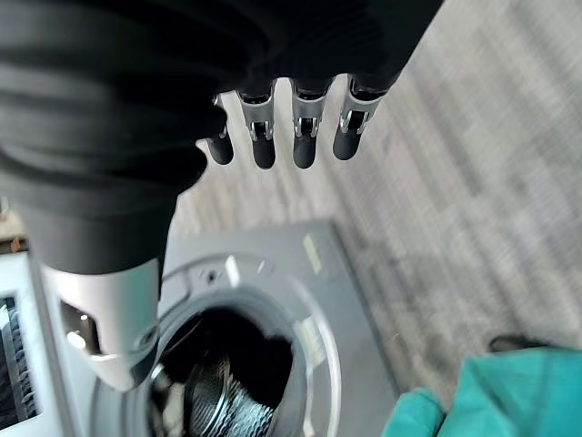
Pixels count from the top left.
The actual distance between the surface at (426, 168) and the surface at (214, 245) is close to 18.9 inches.
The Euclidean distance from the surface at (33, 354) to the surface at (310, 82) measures 17.9 inches.
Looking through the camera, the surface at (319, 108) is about 6.0 inches away.
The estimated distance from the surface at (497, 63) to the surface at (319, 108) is 23.0 inches.
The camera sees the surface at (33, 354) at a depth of 14.2 inches.
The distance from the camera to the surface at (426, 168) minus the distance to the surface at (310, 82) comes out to 20.3 inches.
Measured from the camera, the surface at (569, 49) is 17.8 inches away.
